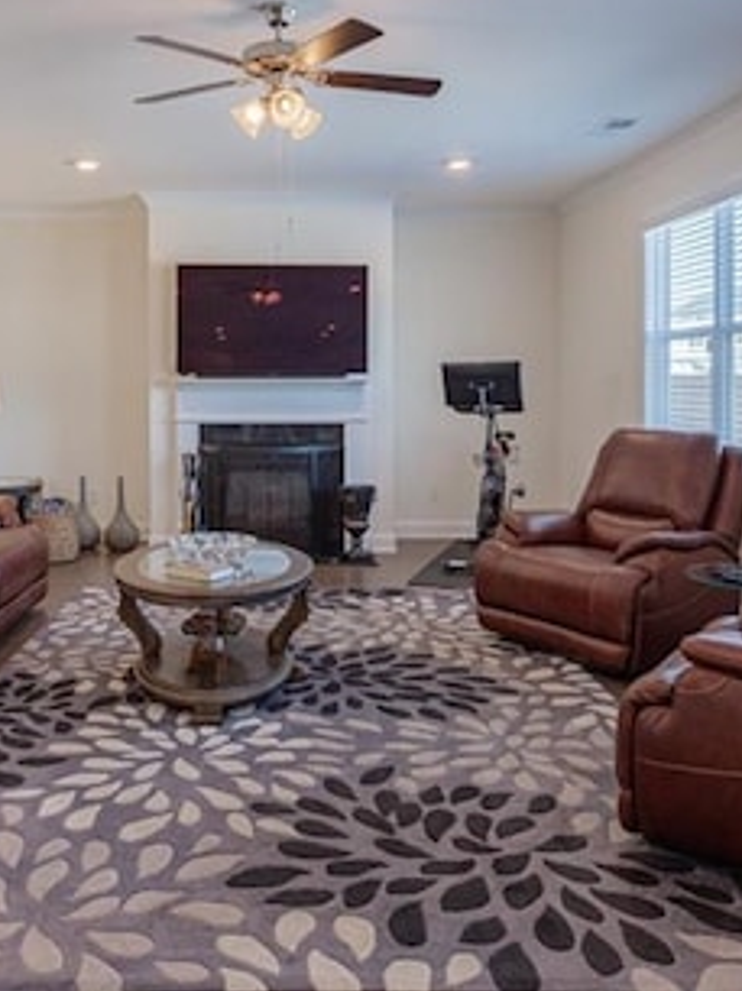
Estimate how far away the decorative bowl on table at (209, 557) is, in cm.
362.2
